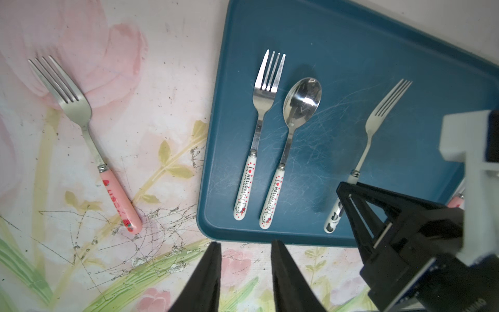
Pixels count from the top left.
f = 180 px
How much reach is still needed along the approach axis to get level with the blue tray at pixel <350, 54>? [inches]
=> Close to 5.7 inches.
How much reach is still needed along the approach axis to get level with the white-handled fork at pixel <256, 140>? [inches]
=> Close to 4.5 inches.
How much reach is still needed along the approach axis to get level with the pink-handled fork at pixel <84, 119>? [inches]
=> Close to 4.0 inches.
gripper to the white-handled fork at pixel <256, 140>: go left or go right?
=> Easy: right.
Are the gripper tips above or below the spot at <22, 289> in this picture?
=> In the picture, the gripper tips are above the spot at <22, 289>.
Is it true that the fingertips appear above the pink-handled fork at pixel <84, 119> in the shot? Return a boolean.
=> False.
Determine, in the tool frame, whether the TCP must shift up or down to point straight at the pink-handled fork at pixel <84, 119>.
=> In gripper coordinates, the vertical direction toward the pink-handled fork at pixel <84, 119> is up.
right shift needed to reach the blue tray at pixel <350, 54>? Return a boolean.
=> true
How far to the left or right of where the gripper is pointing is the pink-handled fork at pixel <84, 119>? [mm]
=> 156 millimeters left to line up with the pink-handled fork at pixel <84, 119>.
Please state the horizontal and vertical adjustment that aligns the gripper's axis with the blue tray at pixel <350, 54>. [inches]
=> To line the gripper up with the blue tray at pixel <350, 54> in its own frame, it should move 4.3 inches right and 3.6 inches up.
